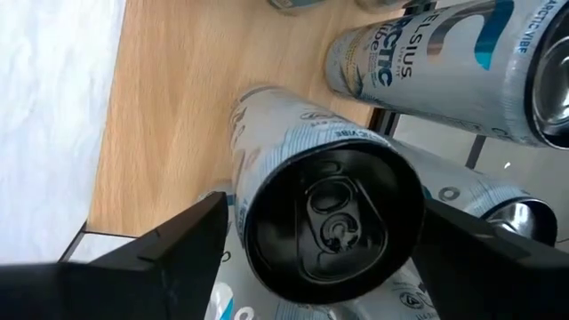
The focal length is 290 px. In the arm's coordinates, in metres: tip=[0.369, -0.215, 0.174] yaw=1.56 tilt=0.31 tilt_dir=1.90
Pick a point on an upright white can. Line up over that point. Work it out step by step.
Upright white can: pixel (330, 213)
Spot straight below the gripper: (310, 208)
Gap right in the picture ≈ -0.001 m
Gap up in the picture ≈ 0.007 m
Picture right, in the arm's axes = (cos(yaw), sin(yaw)) = (cos(1.56), sin(1.56)) = (0.011, 1.000)
Picture up, in the arm's axes = (-sin(yaw), cos(yaw)) = (-1.000, 0.011)
Move = gap right × picture right + gap up × picture up = -0.001 × (0.011, 1.000) + 0.007 × (-1.000, 0.011) = (-0.007, -0.001) m
New position = tip + move = (0.369, -0.215) + (-0.007, -0.001) = (0.362, -0.216) m
Distance to move = √((-0.007)² + (-0.001)²) = 0.007 m
Lined up before the move (within 0.02 m)? 0.007 < 0.02, so yes
